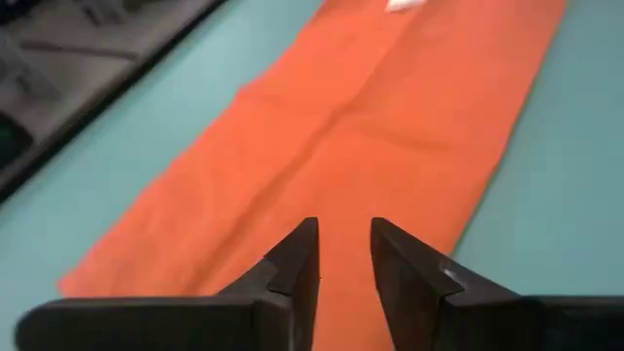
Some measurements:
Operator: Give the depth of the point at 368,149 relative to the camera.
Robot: approx. 9.8in
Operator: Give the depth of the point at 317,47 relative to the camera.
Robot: approx. 14.7in
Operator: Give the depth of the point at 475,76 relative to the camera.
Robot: approx. 10.7in
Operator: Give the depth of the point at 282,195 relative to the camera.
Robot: approx. 9.7in
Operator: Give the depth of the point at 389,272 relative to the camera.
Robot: approx. 3.3in
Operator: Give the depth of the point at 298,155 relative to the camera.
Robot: approx. 10.6in
